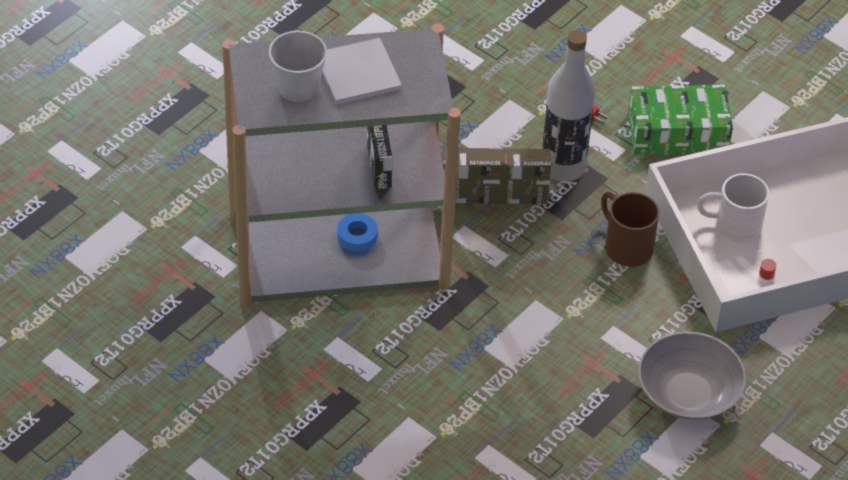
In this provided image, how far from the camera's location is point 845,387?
12.962ft

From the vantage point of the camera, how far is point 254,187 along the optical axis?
3899 millimetres

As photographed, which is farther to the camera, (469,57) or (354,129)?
(469,57)

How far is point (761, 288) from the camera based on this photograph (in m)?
3.976

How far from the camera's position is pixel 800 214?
417.2 cm

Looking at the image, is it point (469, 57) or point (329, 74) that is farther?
point (469, 57)

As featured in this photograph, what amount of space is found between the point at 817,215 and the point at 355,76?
86.8 centimetres

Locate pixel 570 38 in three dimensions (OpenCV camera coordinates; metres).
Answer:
(0.230, -0.316, 3.997)

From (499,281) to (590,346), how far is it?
0.621 feet

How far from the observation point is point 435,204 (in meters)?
3.902

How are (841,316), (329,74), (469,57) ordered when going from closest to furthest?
(329,74), (841,316), (469,57)

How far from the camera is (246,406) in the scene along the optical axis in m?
3.893

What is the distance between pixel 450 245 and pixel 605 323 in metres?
0.278

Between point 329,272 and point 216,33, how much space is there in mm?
579

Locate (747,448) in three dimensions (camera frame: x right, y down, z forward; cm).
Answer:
(49.1, 31.6, 387.1)

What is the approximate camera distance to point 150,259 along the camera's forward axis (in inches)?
160.36

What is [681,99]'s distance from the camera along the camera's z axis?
4.247 m
